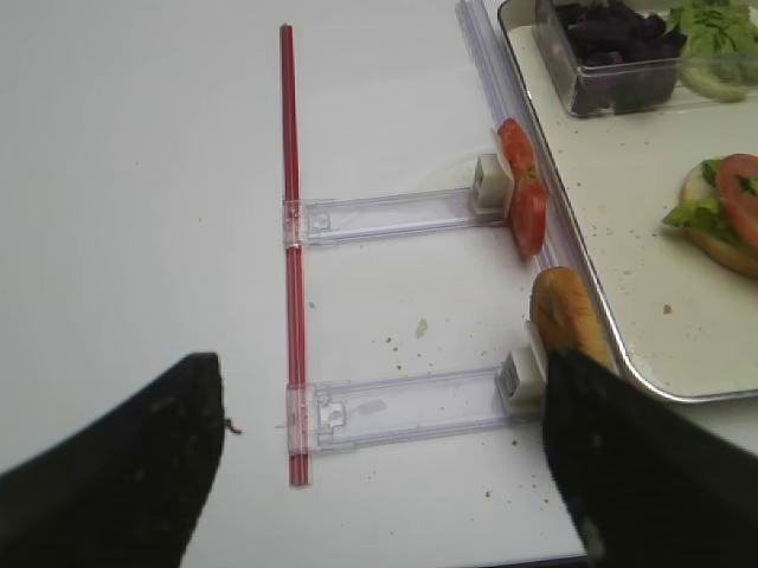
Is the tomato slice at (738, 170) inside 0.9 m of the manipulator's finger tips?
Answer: Yes.
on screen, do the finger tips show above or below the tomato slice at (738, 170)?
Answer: Below.
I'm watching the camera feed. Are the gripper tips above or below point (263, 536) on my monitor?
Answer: Above.
